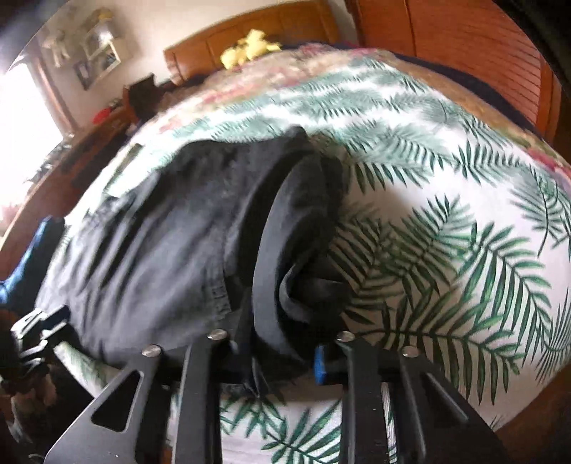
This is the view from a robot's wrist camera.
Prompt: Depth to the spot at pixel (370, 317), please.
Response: 0.132 meters

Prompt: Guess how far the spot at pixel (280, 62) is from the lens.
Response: 1.033 meters

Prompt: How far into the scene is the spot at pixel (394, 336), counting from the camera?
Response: 0.117 meters

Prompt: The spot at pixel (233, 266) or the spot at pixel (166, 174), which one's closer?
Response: The spot at pixel (233, 266)

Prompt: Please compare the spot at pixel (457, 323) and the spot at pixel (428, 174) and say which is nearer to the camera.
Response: The spot at pixel (457, 323)

